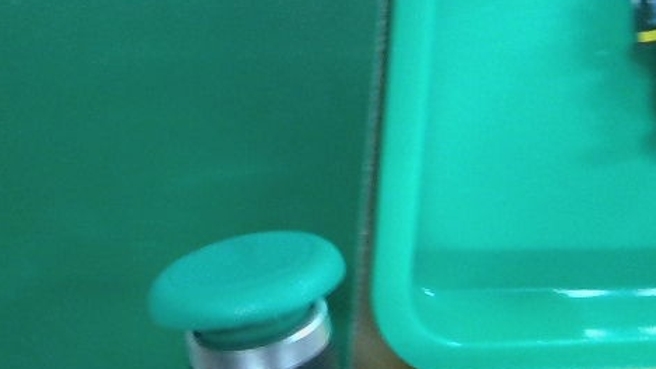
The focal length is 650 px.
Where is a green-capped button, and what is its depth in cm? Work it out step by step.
Pixel: (257, 281)
Edges: (150, 310), (343, 262)
Apparent size = √((343 - 150)² + (310 - 262)²) = 199 px
True size ≈ 4.5 cm
Distance from the camera = focal length · true size / apparent size = 650 · 4.5 / 199 = 14.7 cm
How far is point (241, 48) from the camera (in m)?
0.17
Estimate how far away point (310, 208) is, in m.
0.18
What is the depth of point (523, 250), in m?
0.27
